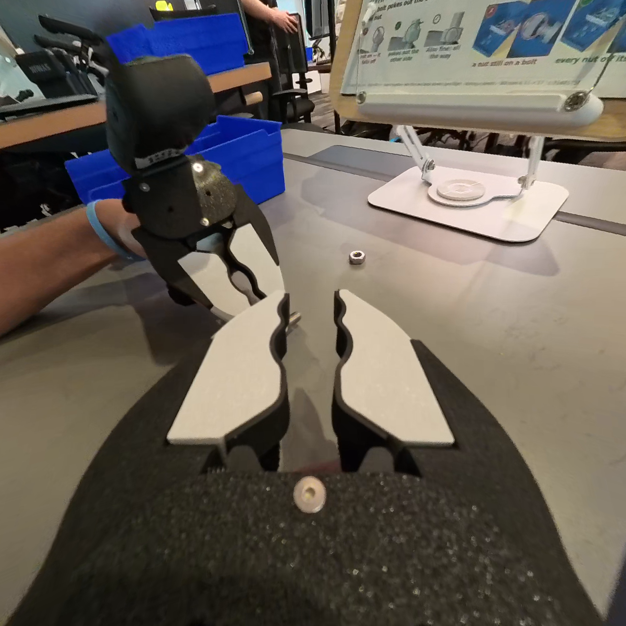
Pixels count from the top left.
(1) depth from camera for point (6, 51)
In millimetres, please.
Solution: 733 mm
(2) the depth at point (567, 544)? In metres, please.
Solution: 0.13 m
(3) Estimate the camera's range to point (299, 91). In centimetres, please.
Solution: 151 cm
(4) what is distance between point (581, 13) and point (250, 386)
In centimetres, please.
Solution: 34 cm
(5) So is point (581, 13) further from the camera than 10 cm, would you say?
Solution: Yes
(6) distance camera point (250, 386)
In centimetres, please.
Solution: 8 cm
